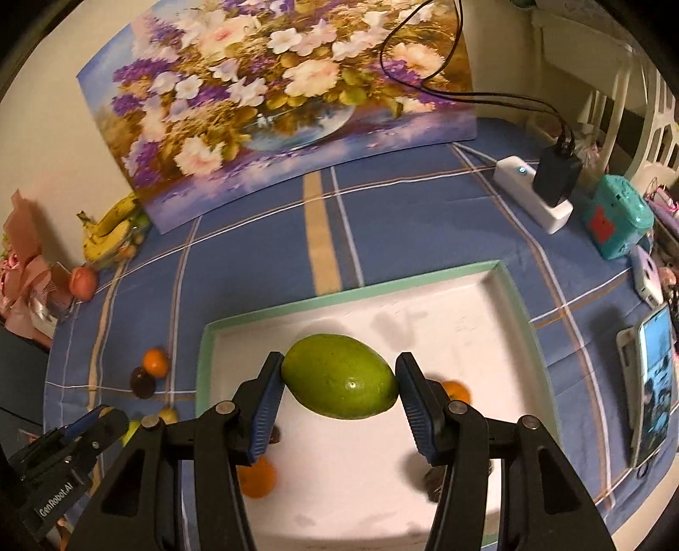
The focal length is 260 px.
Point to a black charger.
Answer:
(556,172)

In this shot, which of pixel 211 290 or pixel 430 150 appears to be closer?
pixel 211 290

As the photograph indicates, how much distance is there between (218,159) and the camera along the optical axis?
32.7 centimetres

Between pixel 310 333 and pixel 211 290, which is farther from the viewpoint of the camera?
pixel 211 290

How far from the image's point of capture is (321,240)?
0.932ft

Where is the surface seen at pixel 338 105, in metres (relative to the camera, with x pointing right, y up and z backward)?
(0.001, 0.257, -0.294)

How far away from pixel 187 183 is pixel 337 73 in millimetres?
284

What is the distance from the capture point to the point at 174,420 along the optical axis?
0.694 ft

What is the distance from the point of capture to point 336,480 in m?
0.169

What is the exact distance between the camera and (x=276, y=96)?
0.274 meters

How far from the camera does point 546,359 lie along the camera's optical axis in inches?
6.81

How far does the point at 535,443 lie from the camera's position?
4.9 cm

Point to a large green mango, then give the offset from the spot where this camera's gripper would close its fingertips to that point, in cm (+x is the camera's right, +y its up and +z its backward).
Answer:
(340, 376), offset (0.0, 0.5, 3.6)

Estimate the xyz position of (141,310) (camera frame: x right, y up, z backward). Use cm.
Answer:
(-30.4, -2.9, -31.7)

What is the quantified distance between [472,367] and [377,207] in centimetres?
20.4

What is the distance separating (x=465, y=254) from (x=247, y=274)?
0.241 meters

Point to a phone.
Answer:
[654,382]

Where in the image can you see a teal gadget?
(618, 223)

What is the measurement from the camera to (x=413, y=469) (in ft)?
0.529

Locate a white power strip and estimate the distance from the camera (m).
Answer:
(533,193), 0.230 m

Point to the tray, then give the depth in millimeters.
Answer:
(348, 293), 220 millimeters

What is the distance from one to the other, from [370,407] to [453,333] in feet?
0.472

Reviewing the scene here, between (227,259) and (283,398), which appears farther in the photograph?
(227,259)
